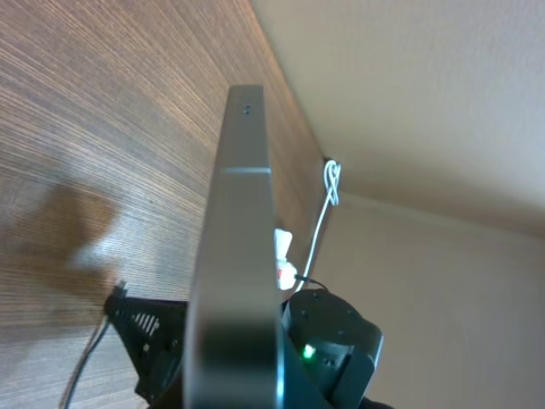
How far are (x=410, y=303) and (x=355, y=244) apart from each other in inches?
8.07

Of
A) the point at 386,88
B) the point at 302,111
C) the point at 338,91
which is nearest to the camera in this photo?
the point at 386,88

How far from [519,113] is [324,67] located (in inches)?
10.10

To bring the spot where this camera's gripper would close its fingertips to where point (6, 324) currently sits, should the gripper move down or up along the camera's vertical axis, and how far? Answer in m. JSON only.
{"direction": "down", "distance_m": 0.051}

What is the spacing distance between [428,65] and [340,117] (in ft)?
0.728

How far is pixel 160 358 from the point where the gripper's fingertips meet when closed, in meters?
0.227

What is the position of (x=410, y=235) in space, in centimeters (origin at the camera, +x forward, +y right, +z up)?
(101.6, 36.9, -8.4)

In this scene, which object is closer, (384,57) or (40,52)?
(40,52)

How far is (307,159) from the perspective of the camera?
767 millimetres

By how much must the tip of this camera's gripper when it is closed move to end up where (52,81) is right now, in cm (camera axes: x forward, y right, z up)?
(14.1, -14.0, 11.7)

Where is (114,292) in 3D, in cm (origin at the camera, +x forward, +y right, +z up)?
(34.0, -15.1, -8.4)

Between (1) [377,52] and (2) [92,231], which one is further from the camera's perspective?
(1) [377,52]

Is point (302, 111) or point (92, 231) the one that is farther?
point (302, 111)

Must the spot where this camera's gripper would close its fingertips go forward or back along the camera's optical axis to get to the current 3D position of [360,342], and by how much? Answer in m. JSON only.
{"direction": "forward", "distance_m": 0.147}

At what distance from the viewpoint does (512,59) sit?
40.3 centimetres

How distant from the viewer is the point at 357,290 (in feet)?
3.363

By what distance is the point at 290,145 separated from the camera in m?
0.660

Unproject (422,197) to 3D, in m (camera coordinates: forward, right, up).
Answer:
(0.920, 0.363, 0.018)

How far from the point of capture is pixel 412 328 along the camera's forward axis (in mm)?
955

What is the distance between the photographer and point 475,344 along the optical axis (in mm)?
905

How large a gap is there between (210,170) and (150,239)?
0.384 ft

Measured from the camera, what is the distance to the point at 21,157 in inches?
9.00

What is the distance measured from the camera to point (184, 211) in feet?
1.358

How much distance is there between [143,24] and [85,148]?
4.49 inches

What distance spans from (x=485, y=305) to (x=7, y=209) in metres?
1.006

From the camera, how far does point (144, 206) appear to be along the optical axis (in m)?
0.349

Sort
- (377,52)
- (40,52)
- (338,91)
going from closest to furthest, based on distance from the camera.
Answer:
(40,52)
(377,52)
(338,91)
